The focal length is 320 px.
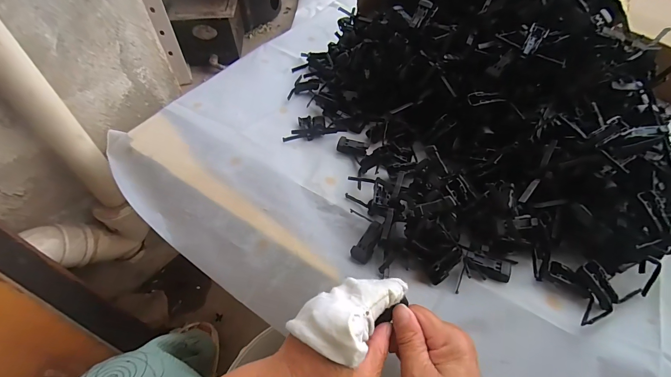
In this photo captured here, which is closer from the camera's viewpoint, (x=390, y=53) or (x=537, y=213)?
(x=537, y=213)

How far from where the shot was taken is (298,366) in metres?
0.222

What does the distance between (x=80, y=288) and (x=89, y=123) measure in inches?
10.89

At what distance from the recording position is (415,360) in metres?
0.236

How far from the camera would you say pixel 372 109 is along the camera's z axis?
51.2 centimetres

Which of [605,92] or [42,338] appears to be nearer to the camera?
[605,92]

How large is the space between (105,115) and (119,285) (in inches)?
16.90

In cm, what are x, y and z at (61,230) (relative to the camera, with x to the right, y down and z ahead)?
(-46.2, 7.1, 55.2)

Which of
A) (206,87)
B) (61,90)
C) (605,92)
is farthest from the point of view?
(206,87)

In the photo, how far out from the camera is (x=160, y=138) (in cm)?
50.8

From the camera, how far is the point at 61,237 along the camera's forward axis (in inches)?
21.40

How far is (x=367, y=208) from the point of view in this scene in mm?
406

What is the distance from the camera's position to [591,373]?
0.268m

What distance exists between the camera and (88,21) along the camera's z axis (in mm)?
473

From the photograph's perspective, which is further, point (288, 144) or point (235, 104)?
point (235, 104)

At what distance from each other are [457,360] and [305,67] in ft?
1.841

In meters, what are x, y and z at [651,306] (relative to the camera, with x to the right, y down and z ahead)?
(0.309, 0.115, 0.302)

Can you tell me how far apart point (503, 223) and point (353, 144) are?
0.225m

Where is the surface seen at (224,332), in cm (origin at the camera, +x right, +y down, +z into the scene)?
(-26.9, 34.9, 77.8)

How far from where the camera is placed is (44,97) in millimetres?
429

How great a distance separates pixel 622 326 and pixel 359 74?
1.440 ft

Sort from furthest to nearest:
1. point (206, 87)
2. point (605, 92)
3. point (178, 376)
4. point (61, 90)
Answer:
1. point (206, 87)
2. point (61, 90)
3. point (605, 92)
4. point (178, 376)

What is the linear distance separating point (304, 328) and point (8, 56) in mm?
472
